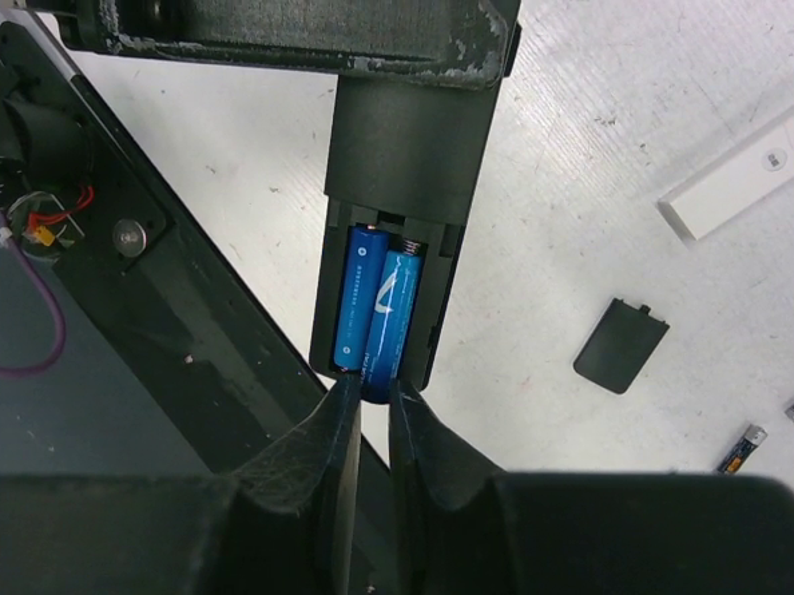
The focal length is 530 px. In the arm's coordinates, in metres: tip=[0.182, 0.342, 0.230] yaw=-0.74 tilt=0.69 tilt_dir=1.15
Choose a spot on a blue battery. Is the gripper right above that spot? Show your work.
Blue battery: at (400, 281)
Going straight down, the gripper lands at: (375, 382)
Gap right in the image: about 0.008 m
Gap up in the image: about 0.030 m
Image right, in the arm's axes = (cos(yaw), sin(yaw)) = (cos(-0.74), sin(-0.74)) = (0.738, -0.674)
Image up, in the arm's axes = (-sin(yaw), cos(yaw)) = (0.674, 0.738)
Move = gap right * image right + gap up * image up = 0.008 * (0.738, -0.674) + 0.030 * (0.674, 0.738) = (0.026, 0.017) m
Target = tip + move = (0.182, 0.342) + (0.026, 0.017) = (0.208, 0.359) m
Distance to move = sqrt(0.026^2 + 0.017^2) = 0.031 m
Lined up (within 0.02 m)? 0.031 >= 0.02, so no
